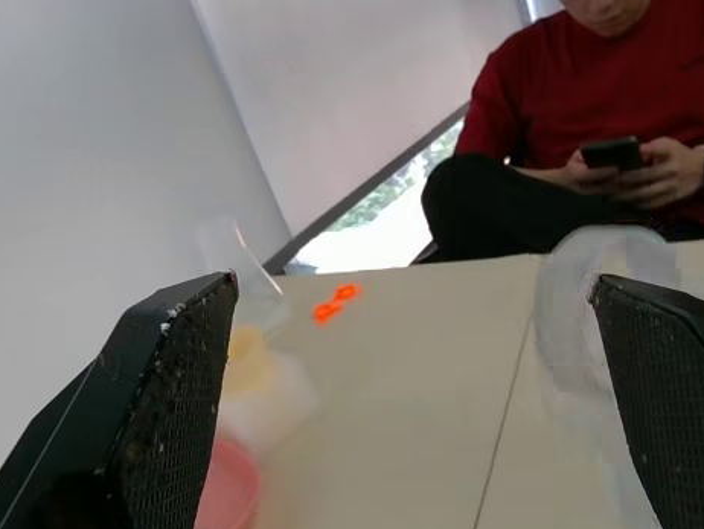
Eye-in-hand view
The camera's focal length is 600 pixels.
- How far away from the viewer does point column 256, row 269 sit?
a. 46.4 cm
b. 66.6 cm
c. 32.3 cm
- b.
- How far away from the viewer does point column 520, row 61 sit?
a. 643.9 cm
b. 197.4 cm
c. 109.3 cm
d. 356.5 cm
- c.
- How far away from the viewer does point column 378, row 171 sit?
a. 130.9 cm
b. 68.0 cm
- a.
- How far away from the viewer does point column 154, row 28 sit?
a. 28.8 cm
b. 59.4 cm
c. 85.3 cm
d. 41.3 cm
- c.
